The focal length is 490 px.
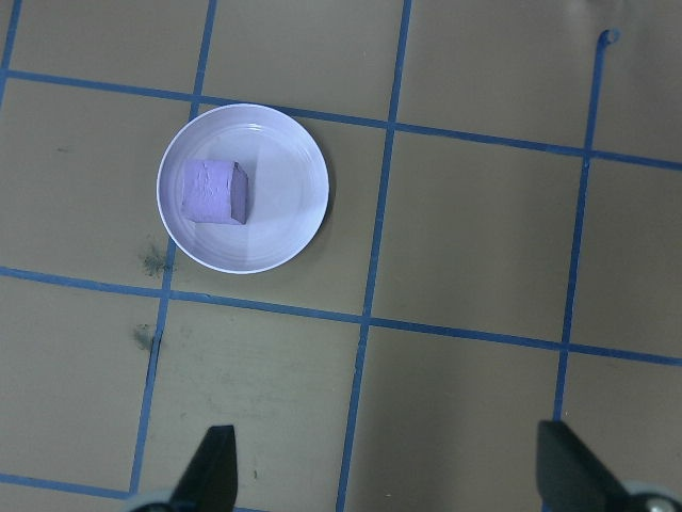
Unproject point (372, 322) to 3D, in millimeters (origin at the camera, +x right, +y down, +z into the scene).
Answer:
(30, 83, 589)

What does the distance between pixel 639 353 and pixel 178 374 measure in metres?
0.552

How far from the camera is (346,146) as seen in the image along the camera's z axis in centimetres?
60.3

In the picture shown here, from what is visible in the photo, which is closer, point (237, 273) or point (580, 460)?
point (580, 460)

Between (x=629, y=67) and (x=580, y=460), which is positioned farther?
(x=629, y=67)

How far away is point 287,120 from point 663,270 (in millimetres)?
490

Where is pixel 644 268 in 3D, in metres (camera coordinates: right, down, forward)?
(0.361, 0.019, 0.598)

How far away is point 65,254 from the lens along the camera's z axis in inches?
23.18

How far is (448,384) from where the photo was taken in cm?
58.5

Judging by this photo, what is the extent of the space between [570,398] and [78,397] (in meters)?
0.582

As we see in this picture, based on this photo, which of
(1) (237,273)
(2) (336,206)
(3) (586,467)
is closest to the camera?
(3) (586,467)

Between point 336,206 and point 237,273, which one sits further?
point 336,206

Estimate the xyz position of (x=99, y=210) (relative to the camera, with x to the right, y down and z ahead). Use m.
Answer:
(-0.298, -0.051, 0.593)

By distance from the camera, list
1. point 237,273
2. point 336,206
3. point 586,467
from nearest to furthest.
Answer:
point 586,467, point 237,273, point 336,206

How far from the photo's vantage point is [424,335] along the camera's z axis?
1.932ft

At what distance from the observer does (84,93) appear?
0.603m

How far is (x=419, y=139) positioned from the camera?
1.984 ft

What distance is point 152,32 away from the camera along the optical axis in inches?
23.96

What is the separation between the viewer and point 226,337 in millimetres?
585

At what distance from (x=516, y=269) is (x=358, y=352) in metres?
0.215

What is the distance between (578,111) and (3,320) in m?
0.741

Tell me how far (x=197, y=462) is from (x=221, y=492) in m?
0.012

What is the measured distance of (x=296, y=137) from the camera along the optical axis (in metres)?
0.588
